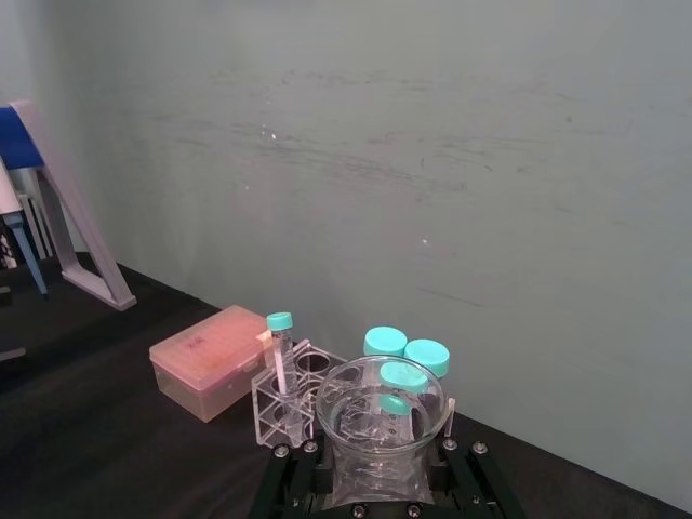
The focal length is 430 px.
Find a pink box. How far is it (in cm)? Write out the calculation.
Pixel: (205, 364)
Edges: (163, 392), (262, 342)
Apparent size = √((262 - 163)² + (392 - 342)²) = 111 px
True size ≈ 11.4 cm
Depth = focal length · true size / apparent size = 430 · 11.4 / 111 = 44.2 cm
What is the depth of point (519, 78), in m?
0.554
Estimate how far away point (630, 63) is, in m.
0.486
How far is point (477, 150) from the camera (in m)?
0.616
